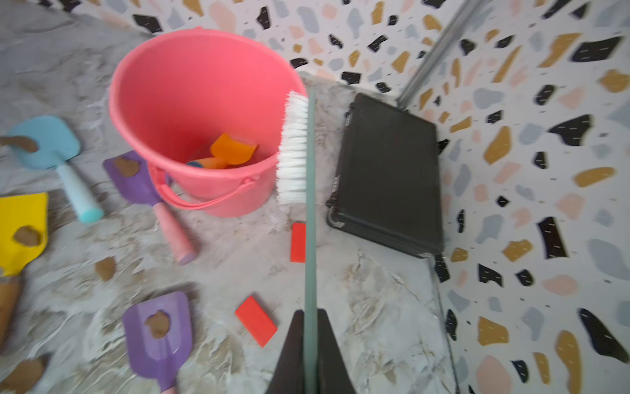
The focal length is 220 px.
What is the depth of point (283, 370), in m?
0.064
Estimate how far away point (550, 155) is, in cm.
31.7
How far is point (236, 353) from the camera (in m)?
0.303
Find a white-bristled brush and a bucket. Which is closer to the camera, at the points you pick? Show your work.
White-bristled brush: pixel (292, 146), depth ≈ 12.1 cm
Bucket: pixel (171, 86), depth ≈ 29.4 cm
Depths: 12.1 < 29.4
Closer to the camera: white-bristled brush
